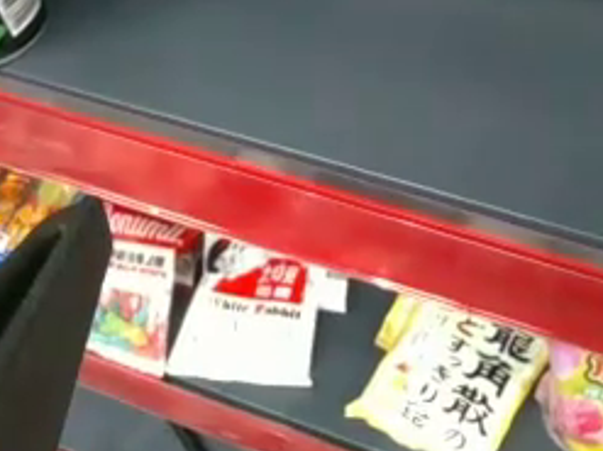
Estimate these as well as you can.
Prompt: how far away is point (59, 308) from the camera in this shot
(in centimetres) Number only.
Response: 10.6

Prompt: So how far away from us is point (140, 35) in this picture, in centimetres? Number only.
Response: 41.5

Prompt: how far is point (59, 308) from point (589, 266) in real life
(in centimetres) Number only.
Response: 24.8

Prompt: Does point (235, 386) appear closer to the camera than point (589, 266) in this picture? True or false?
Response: False

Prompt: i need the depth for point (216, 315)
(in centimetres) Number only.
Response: 76.9

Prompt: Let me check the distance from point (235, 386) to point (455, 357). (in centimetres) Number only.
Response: 20.4

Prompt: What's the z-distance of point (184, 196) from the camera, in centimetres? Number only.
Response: 37.8

